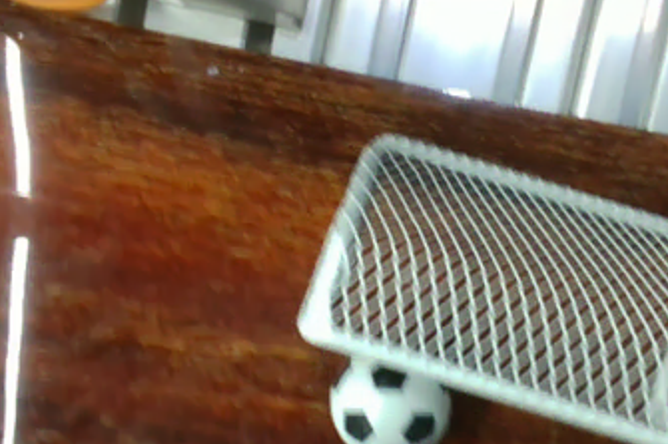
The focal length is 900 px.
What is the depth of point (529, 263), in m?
0.278
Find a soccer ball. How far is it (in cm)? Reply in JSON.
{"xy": [391, 407], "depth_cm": 25.3}
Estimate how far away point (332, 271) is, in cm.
22.1
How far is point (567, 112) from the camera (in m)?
0.282
